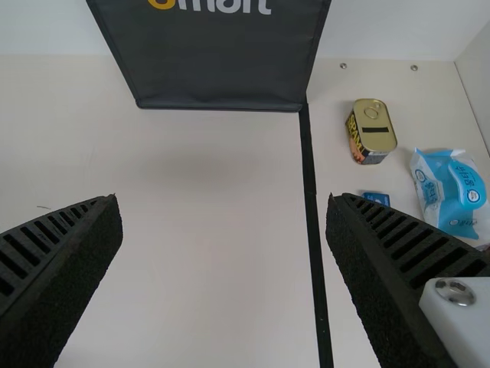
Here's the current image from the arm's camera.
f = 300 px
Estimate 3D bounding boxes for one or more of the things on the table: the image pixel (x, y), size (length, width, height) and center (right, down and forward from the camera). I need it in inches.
1. spam can: [370, 131], [4.1, 2.4, 1.7], [7.9, -3.2, 19.4] in

